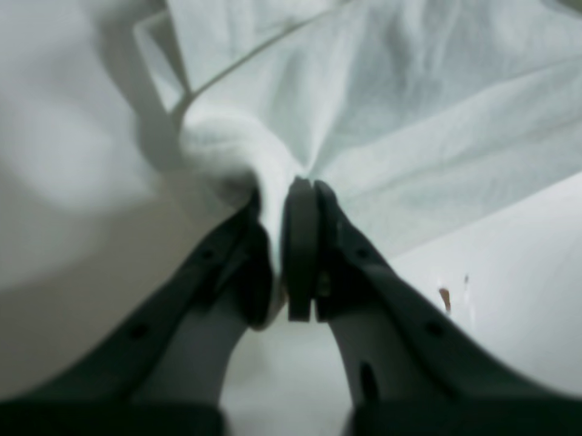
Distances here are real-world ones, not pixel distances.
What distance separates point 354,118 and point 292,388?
0.099 m

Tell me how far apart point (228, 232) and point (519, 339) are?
0.384 feet

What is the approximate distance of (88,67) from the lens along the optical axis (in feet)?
0.379

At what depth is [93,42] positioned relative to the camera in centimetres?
11.6

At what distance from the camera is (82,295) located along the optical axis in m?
0.113

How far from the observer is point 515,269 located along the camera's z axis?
0.127 m

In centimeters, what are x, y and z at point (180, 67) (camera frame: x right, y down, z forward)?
(-3.8, -5.2, 11.5)

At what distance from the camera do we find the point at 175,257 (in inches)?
4.61

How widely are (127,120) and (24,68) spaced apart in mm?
40

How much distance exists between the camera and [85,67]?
0.116 m

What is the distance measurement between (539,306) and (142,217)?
15.2 centimetres

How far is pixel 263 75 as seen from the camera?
0.377ft

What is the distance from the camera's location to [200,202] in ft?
0.386

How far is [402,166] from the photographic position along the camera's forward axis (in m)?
0.120

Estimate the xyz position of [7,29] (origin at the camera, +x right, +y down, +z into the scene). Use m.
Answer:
(-0.100, -0.066, 0.114)

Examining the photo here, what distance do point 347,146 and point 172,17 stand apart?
7.7cm

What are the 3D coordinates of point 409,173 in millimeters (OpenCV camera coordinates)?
(43, -16, 120)

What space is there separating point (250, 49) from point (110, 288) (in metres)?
0.097
